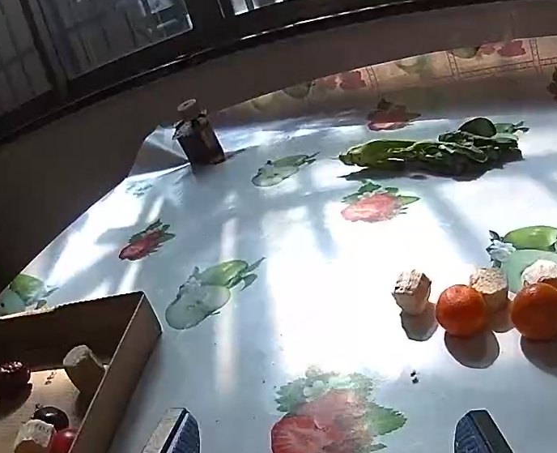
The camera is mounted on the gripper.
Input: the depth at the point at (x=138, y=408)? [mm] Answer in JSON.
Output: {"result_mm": 315}
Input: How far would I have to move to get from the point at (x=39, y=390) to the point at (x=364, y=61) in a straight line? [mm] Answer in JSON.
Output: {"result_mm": 1185}
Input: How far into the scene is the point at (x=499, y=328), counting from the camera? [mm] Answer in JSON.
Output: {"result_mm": 276}
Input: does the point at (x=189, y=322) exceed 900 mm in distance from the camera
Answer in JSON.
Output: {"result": false}
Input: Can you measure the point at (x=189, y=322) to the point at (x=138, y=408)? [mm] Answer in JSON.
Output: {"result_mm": 90}
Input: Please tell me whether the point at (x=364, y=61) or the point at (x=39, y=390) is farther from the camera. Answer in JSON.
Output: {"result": "point at (x=364, y=61)"}
